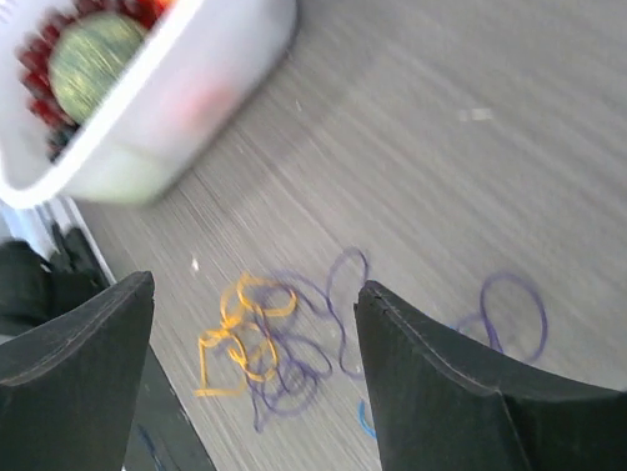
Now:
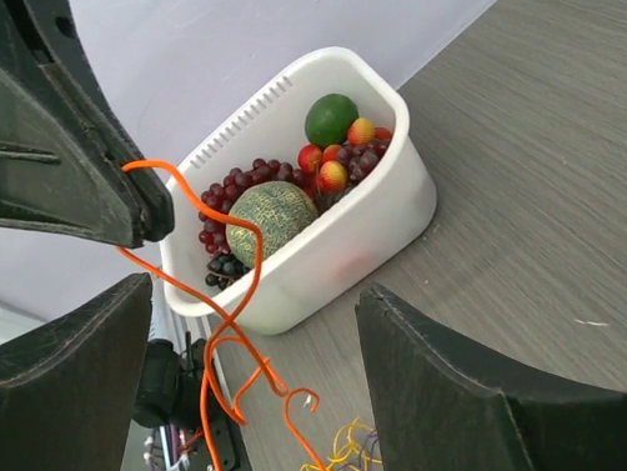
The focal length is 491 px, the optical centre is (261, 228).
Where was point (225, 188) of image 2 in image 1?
[43, 38]
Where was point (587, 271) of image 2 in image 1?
[468, 55]
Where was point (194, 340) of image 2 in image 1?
[65, 231]
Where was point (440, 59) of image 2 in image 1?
out of view
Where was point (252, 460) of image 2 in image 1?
[152, 340]
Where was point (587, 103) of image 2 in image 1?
out of view
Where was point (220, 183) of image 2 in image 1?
[34, 31]
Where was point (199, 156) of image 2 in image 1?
[2, 6]
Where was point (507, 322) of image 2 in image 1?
[389, 134]
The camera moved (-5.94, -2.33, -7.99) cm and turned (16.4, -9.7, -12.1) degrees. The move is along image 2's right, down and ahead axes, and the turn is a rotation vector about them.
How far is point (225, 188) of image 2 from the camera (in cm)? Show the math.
Match in image 1: (43, 38)
Lens distortion: small
Without the rotation = (43, 38) rotated by (-16.4, 9.7, 12.1) degrees = (173, 164)
Disparity in x = 173 - 225 = -52 px
Pixels from centre = 173 - 261 = -88 px
Depth = (focal length * move right - pixels from centre * move ahead) / disparity = (491 * (-5.94) - (-88) * (-7.99)) / (-52) = (-2916.54 - 703.12) / (-52) = -3619.66 / (-52) = 69.6 cm
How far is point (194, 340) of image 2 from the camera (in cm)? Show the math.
Match in image 1: (65, 231)
Lens distortion: small
Without the rotation = (65, 231) rotated by (-16.4, 9.7, 12.1) degrees = (140, 338)
Disparity in x = 140 - 194 = -54 px
Pixels from centre = 140 - 261 = -121 px
Depth = (focal length * move right - pixels from centre * move ahead) / disparity = (491 * (-5.94) - (-121) * (-7.99)) / (-54) = (-2916.54 - 966.79) / (-54) = -3883.33 / (-54) = 71.9 cm
